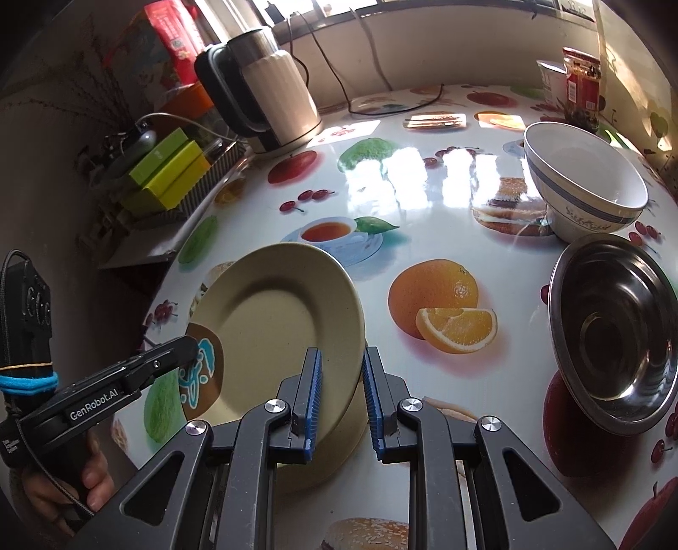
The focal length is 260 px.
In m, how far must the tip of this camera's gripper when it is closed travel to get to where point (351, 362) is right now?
0.014

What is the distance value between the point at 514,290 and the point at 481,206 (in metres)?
0.088

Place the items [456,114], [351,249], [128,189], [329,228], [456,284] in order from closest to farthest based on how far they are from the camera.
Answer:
1. [456,284]
2. [351,249]
3. [329,228]
4. [456,114]
5. [128,189]

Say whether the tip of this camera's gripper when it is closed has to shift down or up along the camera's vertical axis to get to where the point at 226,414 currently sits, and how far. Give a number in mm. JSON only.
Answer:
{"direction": "down", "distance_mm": 43}

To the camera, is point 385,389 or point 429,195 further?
point 429,195

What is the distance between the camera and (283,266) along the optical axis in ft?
0.554

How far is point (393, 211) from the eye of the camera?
0.232 m

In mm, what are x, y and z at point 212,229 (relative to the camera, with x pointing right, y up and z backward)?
(-183, 84, -341)

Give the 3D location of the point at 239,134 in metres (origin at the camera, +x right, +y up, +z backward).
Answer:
(-0.148, 0.230, -0.320)

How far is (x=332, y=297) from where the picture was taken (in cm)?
14.1

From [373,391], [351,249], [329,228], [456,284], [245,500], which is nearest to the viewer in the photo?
[245,500]

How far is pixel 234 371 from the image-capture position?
15.7 cm

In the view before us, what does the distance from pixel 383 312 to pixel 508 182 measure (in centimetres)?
18.4

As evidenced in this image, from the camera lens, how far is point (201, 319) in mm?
182

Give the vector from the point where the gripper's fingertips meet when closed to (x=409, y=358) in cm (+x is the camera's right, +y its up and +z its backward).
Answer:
(4.4, -0.8, -2.8)

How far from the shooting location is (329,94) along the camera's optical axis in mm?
505

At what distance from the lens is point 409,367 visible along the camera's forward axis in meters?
0.154

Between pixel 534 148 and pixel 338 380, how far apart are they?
208mm

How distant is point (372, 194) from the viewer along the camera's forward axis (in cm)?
25.6

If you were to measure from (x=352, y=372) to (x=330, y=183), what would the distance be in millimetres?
245

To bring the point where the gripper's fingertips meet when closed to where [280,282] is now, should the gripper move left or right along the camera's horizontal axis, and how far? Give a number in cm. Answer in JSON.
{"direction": "left", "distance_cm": 4.0}

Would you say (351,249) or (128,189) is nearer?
(351,249)

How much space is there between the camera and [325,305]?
0.470 feet

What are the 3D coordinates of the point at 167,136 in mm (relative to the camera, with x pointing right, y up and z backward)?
(-358, 317, -388)

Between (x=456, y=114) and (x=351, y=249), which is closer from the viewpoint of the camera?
(x=351, y=249)

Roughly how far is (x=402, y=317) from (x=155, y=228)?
0.592m

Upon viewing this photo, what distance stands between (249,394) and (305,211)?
0.205 metres
